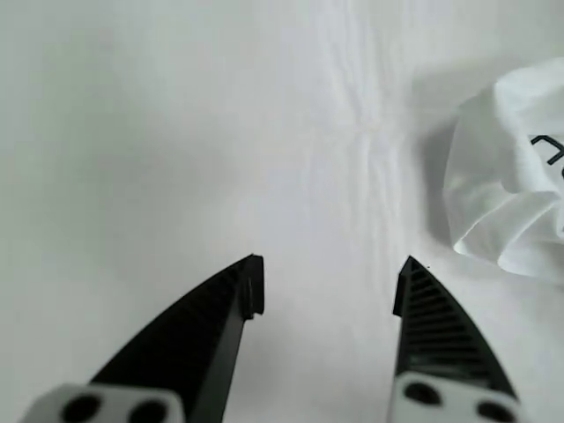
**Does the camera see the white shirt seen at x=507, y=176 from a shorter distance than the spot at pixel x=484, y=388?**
no

